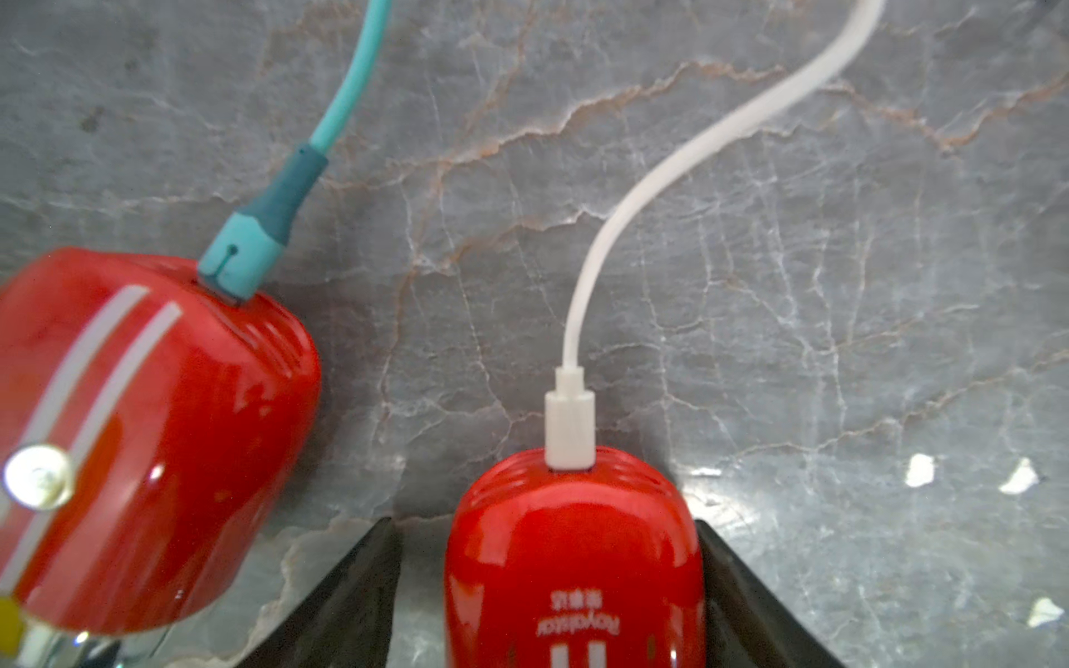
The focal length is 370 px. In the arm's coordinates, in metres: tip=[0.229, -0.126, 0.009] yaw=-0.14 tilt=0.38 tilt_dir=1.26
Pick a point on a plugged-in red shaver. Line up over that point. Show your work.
Plugged-in red shaver: pixel (572, 566)
Spot straight below the gripper: (543, 541)
Offset right in the picture ≈ 0.003 m
Offset up in the picture ≈ 0.015 m, after correcting for the viewing angle (in raw pixels, the point is below the landing spot)
Picture right, in the arm's axes = (cos(yaw), sin(yaw)) = (cos(-0.14), sin(-0.14)) = (0.990, -0.140)
Picture up, in the arm's axes = (-sin(yaw), cos(yaw)) = (0.140, 0.990)
Move = offset right × picture right + offset up × picture up = 0.003 × (0.990, -0.140) + 0.015 × (0.140, 0.990) = (0.005, 0.014) m
Goal = tip + move = (0.229, -0.126) + (0.005, 0.014) = (0.234, -0.112) m
Length of the move = √(0.005² + 0.014²) = 0.015 m
Lined up before the move (within 0.02 m)? 0.015 < 0.02, so yes
